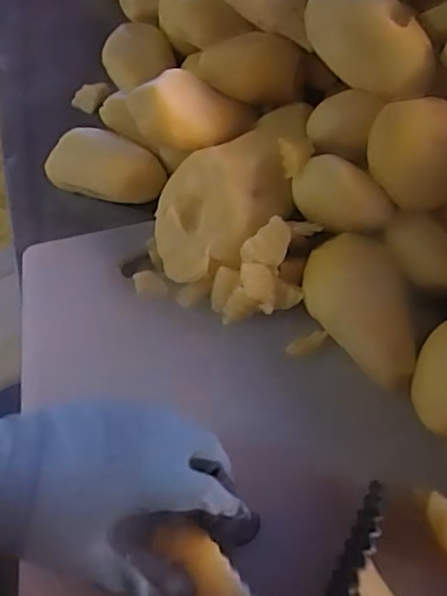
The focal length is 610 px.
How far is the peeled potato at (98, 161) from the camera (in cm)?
46.2
